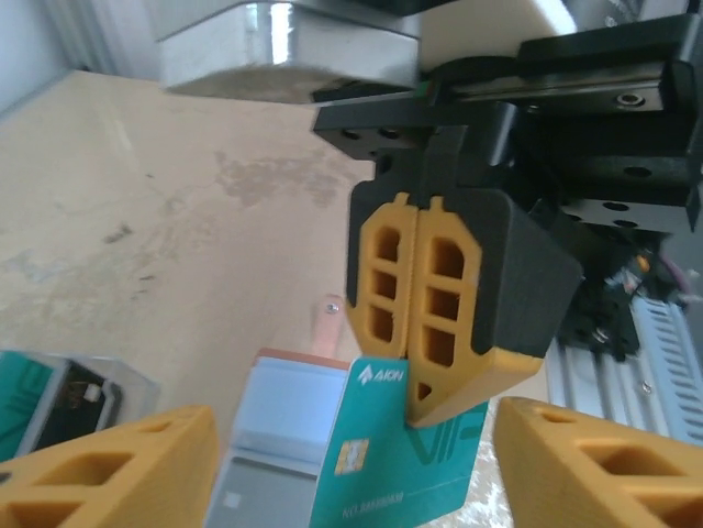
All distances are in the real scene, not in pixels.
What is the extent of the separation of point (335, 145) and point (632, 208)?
93mm

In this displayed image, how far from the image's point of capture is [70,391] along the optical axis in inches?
11.17

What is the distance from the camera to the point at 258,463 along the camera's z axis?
0.297 meters

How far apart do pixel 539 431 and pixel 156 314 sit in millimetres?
373

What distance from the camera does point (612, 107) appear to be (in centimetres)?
9.5

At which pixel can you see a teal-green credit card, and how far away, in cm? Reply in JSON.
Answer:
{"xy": [390, 468], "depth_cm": 12.3}

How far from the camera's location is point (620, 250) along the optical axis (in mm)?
383

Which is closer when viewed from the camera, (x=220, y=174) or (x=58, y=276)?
(x=58, y=276)

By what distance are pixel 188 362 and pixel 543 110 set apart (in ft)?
1.084

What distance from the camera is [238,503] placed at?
28.0 centimetres

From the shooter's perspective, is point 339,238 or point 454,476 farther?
point 339,238

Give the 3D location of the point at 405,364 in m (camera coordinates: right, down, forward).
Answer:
(0.016, 0.029, 0.119)

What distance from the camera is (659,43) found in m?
0.082

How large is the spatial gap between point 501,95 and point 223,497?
0.291 metres

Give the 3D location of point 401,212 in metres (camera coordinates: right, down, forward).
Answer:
(0.015, -0.013, 0.117)

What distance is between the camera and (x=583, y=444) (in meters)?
0.070

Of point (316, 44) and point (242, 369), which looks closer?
point (316, 44)

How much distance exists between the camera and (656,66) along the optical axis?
0.275ft
